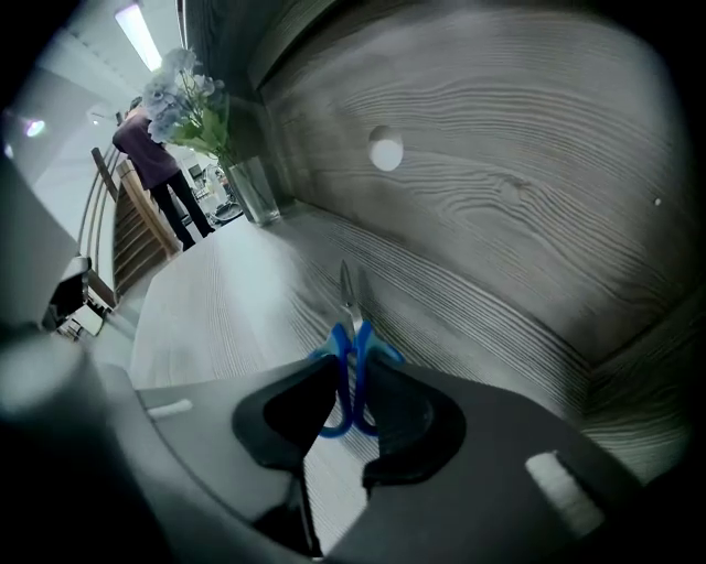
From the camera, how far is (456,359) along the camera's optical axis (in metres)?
0.111

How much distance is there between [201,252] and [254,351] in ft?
1.091

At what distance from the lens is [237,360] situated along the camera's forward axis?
0.134m

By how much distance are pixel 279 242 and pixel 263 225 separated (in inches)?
4.24

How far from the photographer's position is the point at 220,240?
0.324m

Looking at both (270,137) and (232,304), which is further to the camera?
(270,137)

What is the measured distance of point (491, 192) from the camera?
10.2cm

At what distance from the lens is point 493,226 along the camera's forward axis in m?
0.115

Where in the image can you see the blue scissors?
(359, 336)

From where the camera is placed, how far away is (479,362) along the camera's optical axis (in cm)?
10.4

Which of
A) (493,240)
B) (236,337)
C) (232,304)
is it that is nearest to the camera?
(493,240)

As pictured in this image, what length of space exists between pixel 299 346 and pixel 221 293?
0.525ft

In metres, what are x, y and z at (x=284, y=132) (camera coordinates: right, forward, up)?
(-0.143, 0.267, 0.295)

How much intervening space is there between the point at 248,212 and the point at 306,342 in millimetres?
365

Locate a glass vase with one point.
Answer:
(256, 187)

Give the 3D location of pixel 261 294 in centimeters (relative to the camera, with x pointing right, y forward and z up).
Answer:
(-11.2, 19.0, -2.4)

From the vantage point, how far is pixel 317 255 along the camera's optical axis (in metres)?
0.225

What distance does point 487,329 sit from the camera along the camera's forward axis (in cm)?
12.0

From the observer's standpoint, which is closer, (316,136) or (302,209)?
(316,136)
